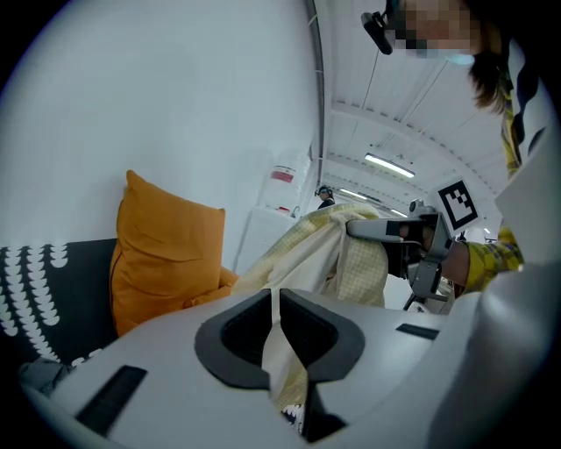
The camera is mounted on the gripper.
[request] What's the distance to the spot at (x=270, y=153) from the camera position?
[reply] ~35.5 inches
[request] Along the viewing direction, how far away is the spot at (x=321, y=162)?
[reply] ~149.5 inches
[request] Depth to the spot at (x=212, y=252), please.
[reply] ~16.9 inches
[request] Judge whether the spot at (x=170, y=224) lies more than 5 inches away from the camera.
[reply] yes
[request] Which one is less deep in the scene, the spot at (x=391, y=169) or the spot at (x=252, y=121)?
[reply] the spot at (x=252, y=121)
